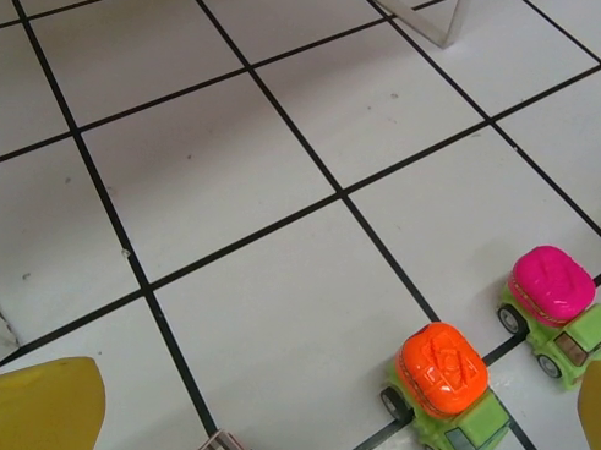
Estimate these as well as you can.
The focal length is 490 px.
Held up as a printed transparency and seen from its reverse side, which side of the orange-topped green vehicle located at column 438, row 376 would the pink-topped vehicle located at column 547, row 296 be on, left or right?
Left
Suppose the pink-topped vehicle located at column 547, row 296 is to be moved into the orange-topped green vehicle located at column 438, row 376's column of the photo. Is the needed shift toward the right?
No
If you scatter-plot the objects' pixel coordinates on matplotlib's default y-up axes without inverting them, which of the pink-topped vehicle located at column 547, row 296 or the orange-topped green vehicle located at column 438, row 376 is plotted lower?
The pink-topped vehicle
